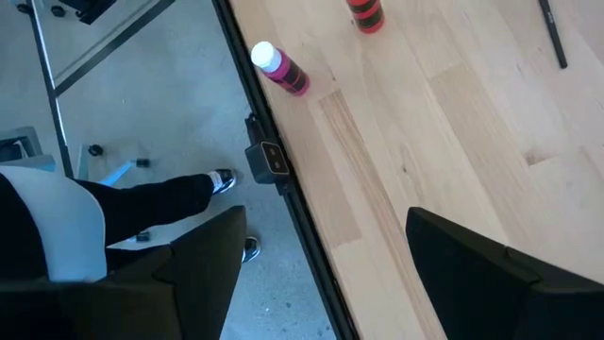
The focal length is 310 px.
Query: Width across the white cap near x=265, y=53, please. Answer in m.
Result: 0.033
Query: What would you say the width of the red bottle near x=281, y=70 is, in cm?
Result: 3.0
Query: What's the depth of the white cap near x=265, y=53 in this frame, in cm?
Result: 31.9
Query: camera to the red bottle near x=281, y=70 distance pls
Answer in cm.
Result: 33.9
